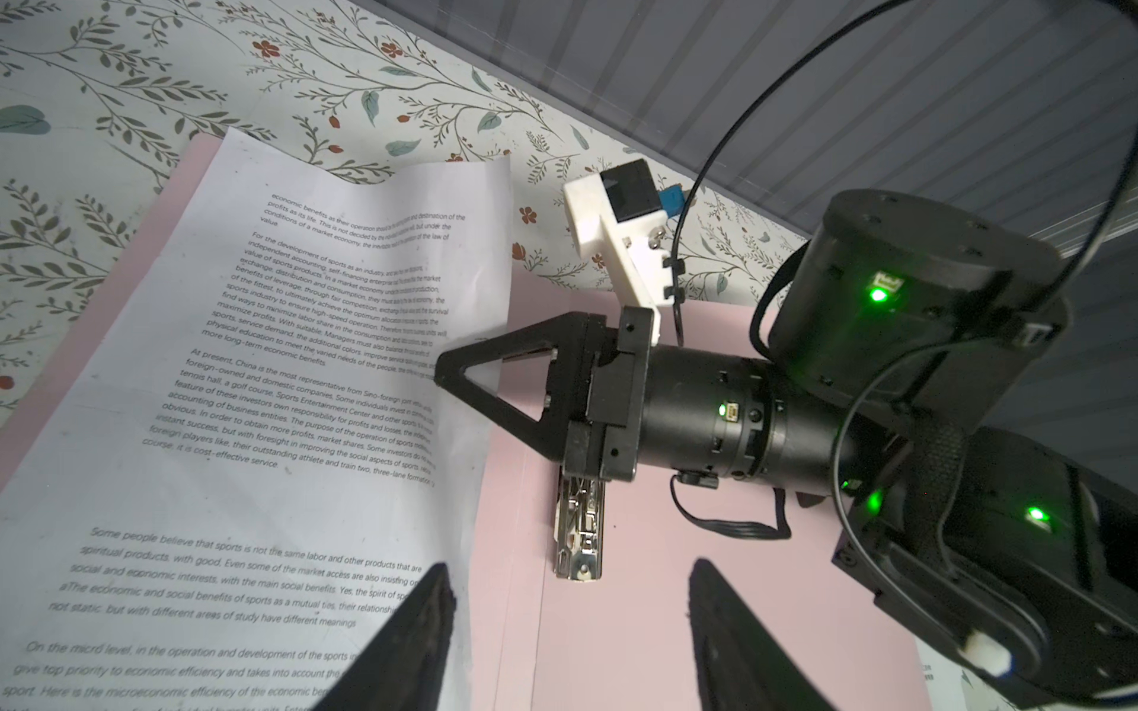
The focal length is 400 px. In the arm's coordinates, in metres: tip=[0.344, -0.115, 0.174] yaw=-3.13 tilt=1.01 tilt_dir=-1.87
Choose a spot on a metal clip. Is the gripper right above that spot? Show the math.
Metal clip: pixel (578, 524)
Where the gripper would land: (439, 579)
Offset right in the picture ~ 0.080 m
Offset up in the picture ~ 0.028 m
Picture right, in the arm's axes = (cos(yaw), sin(yaw)) = (cos(-3.13), sin(-3.13)) = (-1.000, -0.012)
Picture up, in the arm's axes = (-sin(yaw), cos(yaw)) = (0.012, -1.000)
Move = offset right * picture right + offset up * picture up = 0.080 * (-1.000, -0.012) + 0.028 * (0.012, -1.000) = (-0.080, -0.029) m
New position = tip + move = (0.344, -0.115) + (-0.080, -0.029) = (0.264, -0.144) m
Distance to move = sqrt((-0.080)**2 + (-0.029)**2) = 0.085 m
Lined up (within 0.02 m)? 0.085 >= 0.02, so no
